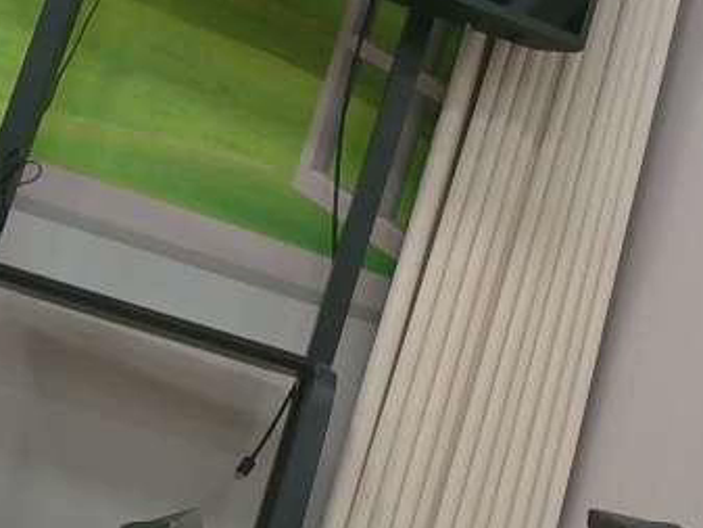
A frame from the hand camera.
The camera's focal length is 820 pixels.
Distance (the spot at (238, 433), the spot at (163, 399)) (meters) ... 0.13
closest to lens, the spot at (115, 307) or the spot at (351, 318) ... spot at (115, 307)
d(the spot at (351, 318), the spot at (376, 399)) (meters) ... 0.18
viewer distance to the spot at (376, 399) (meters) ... 1.24
